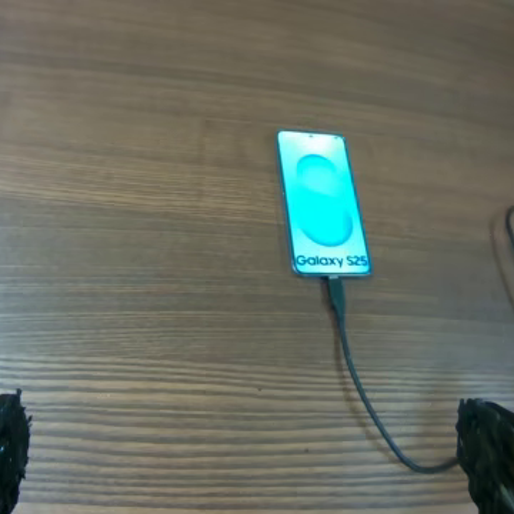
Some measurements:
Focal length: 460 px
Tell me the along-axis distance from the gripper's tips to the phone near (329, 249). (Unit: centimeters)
Around 28.4 centimetres forward.
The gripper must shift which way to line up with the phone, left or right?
The answer is right.
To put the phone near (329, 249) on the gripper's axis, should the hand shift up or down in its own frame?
It's down.
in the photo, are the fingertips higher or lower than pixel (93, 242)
The fingertips are lower in the photo.
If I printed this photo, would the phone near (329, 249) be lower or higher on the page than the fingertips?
In the photo, the phone near (329, 249) appears higher than the fingertips.
